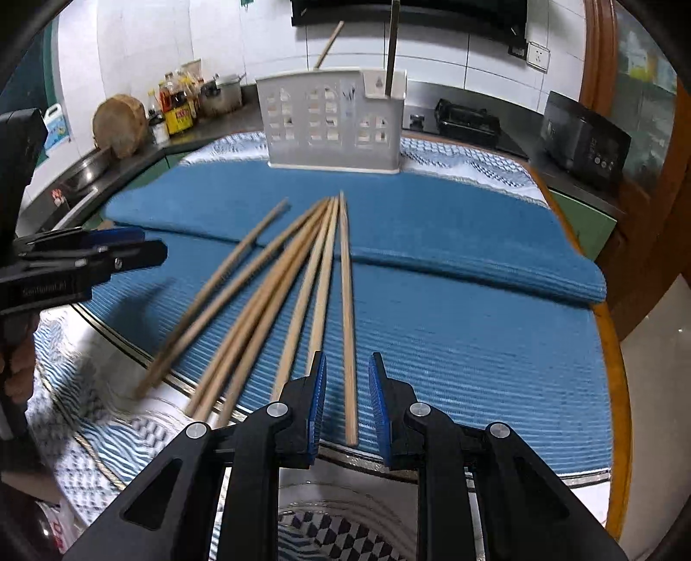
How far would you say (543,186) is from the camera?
0.358 metres

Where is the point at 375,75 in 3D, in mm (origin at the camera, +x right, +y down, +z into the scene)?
(36, -248, 224)

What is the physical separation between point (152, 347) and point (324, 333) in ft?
0.466

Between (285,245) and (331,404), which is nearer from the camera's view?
(331,404)

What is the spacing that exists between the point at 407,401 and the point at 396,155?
12.25 inches

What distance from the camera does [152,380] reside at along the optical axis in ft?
0.494

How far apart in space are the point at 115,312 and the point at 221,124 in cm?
87.9

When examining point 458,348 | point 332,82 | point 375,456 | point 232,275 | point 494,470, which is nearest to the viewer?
point 494,470

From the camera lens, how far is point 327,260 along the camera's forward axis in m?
0.211

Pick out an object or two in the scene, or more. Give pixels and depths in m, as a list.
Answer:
- blue mat [454,336]: 0.174 m
- white utensil holder [335,125]: 0.283 m

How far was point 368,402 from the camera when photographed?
14.7cm

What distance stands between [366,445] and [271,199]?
0.873 feet

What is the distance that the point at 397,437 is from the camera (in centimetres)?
7.1

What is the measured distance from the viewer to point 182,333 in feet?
0.588

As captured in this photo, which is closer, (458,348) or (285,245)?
(458,348)

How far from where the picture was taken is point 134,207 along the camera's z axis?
30.1 centimetres

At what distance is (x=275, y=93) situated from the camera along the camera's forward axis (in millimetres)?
260

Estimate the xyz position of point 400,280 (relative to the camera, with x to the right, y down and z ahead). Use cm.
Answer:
(4.4, -1.0, 20.8)
